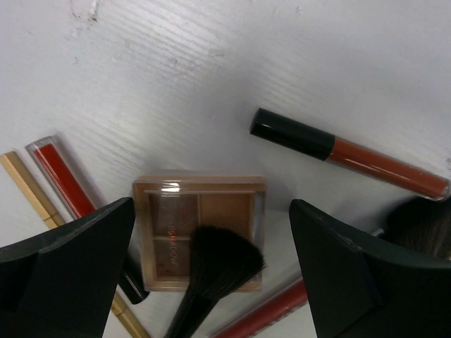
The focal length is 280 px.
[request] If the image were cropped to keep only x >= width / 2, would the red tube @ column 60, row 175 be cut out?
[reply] yes
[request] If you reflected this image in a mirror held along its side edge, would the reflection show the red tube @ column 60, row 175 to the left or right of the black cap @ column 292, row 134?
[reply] right
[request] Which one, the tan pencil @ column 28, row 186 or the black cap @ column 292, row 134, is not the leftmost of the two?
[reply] the black cap
